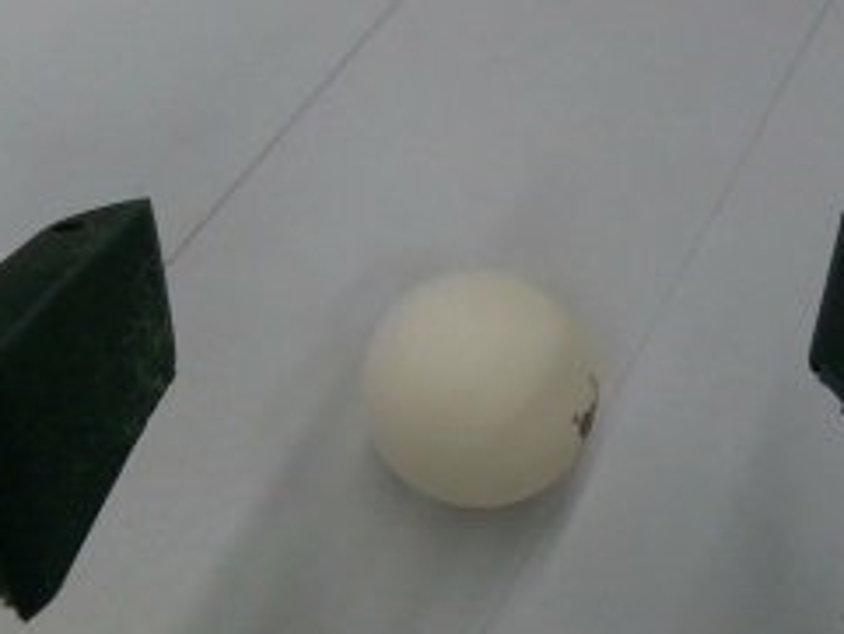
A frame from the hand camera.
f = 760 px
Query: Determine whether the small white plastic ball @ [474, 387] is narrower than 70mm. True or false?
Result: true
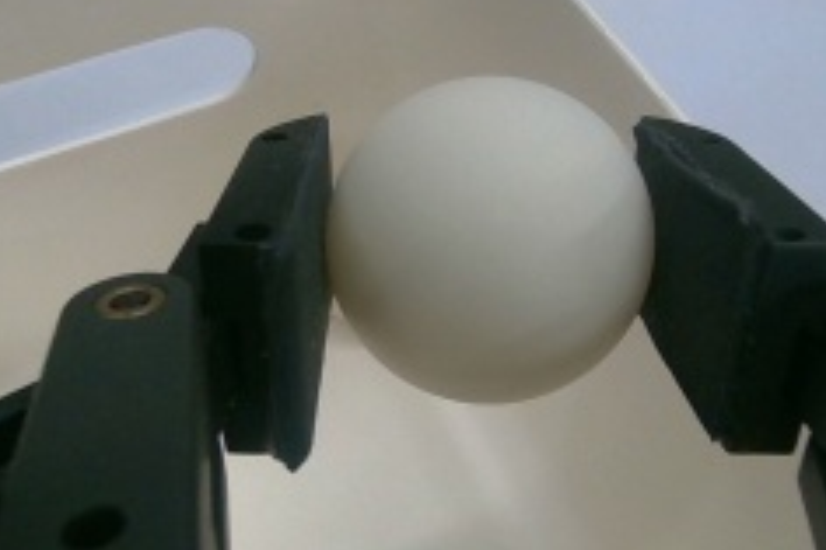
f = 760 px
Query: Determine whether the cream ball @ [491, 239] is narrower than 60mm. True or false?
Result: true
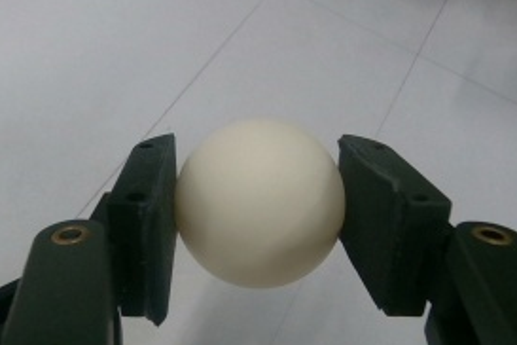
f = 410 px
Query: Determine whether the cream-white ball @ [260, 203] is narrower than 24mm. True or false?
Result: false
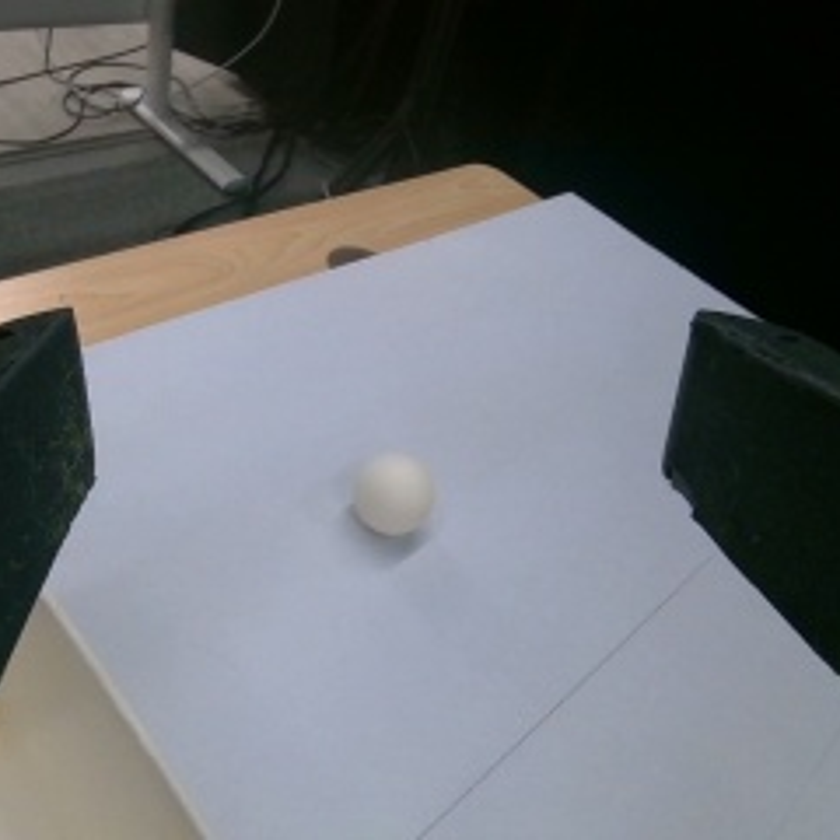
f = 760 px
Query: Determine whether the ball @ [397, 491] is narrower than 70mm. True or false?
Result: true
